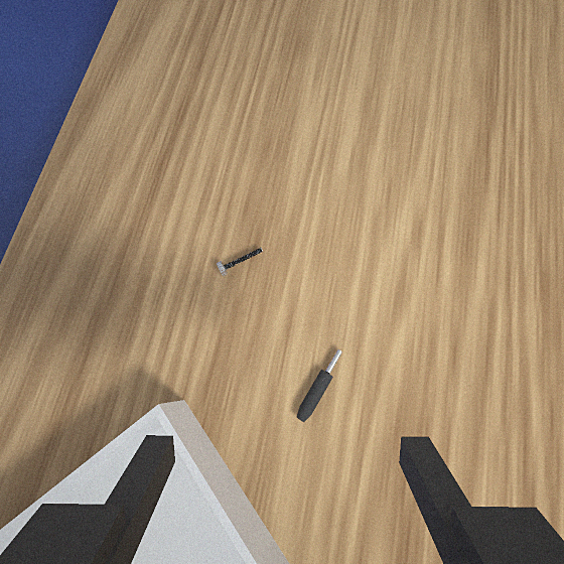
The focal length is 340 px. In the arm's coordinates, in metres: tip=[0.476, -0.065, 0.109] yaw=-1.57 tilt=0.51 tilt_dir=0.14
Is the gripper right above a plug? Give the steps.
Plug: at (317, 390)
Going straight down, the gripper lands at: (300, 412)
Offset right in the image ~ 0.012 m
Offset up in the image ~ 0.014 m
Image right, in the arm's axes = (cos(yaw), sin(yaw)) = (cos(-1.57), sin(-1.57)) = (0.001, -1.000)
Image up, in the arm's axes = (-sin(yaw), cos(yaw)) = (1.000, 0.001)
Move = offset right * image right + offset up * image up = 0.012 * (0.001, -1.000) + 0.014 * (1.000, 0.001) = (0.014, -0.012) m
Target = tip + move = (0.476, -0.065) + (0.014, -0.012) = (0.490, -0.077) m
Distance to move = sqrt(0.014**2 + (-0.012)**2) = 0.018 m
Lined up (within 0.02 m)? 0.018 < 0.02, so yes
